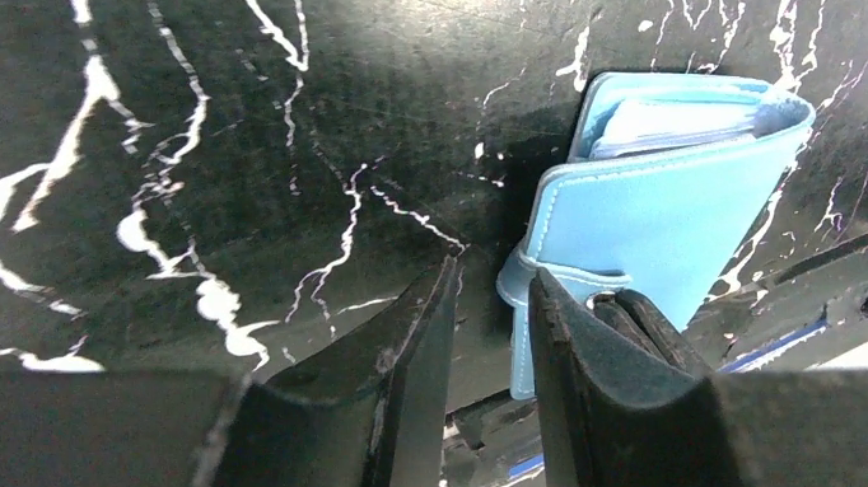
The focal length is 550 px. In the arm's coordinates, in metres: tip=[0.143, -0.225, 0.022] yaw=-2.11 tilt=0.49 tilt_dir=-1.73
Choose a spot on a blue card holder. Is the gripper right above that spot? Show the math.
Blue card holder: pixel (643, 216)
Where the gripper would land: (474, 251)
Error right in the image ≈ 0.040 m
Error up in the image ≈ 0.012 m
Image right, in the arm's axes = (cos(yaw), sin(yaw)) = (cos(-2.11), sin(-2.11)) = (-0.513, -0.858)
Image up, in the arm's axes = (-sin(yaw), cos(yaw)) = (0.858, -0.513)
Move = error right · image right + error up · image up = 0.040 · (-0.513, -0.858) + 0.012 · (0.858, -0.513) = (-0.010, -0.040) m
Goal = tip + move = (0.143, -0.225) + (-0.010, -0.040) = (0.133, -0.265) m
Length of the move = √((-0.010)² + (-0.040)²) = 0.041 m
Lined up (within 0.02 m)? 0.041 ≥ 0.02, so no
